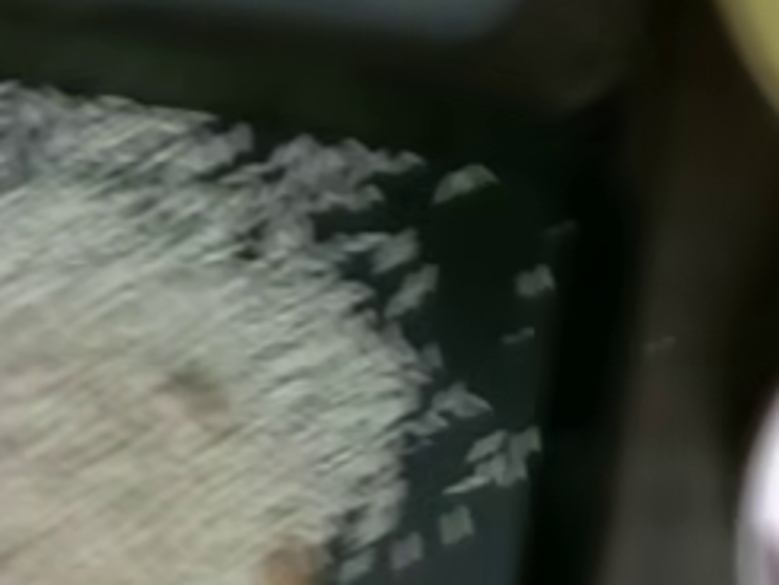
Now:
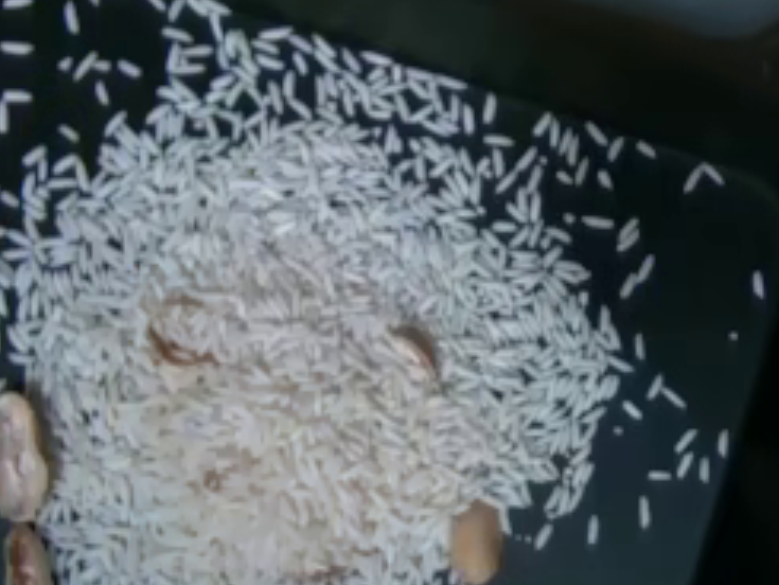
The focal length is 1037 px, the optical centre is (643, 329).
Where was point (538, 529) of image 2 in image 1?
[355, 557]
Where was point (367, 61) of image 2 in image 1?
[104, 105]
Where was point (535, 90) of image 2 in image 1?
[282, 114]
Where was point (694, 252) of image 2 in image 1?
[469, 257]
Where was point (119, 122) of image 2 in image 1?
out of view
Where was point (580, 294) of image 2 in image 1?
[365, 312]
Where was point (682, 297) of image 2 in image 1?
[462, 303]
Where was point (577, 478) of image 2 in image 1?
[390, 498]
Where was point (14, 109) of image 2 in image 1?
out of view
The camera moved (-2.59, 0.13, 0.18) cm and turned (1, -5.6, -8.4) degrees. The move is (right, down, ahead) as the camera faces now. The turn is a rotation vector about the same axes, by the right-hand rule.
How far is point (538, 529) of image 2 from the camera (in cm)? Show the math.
In image 1: (355, 557)
Lens distortion: small
Without the rotation = (355, 557) rotated by (-1, 5.6, 8.4) degrees = (430, 534)
Shift in x = 430 − 538 = -108 px
Pixels from centre = 430 − 643 = -213 px
Depth = (focal length × move right − pixels from centre × move ahead) ÷ shift = (1037 × (-2.59) − (-213) × 0.18) ÷ (-108) = (-2685.83 − (-38.34)) ÷ (-108) = -2647.49 ÷ (-108) = 24.5 cm
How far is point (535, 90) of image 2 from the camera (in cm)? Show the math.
In image 1: (282, 114)
Lens distortion: small
Without the rotation = (282, 114) rotated by (-1, 5.6, 8.4) degrees = (425, 97)
Shift in x = 425 − 535 = -110 px
Pixels from centre = 425 − 643 = -218 px
Depth = (focal length × move right − pixels from centre × move ahead) ÷ shift = (1037 × (-2.59) − (-218) × 0.18) ÷ (-110) = (-2685.83 − (-39.24)) ÷ (-110) = -2646.59 ÷ (-110) = 24.1 cm
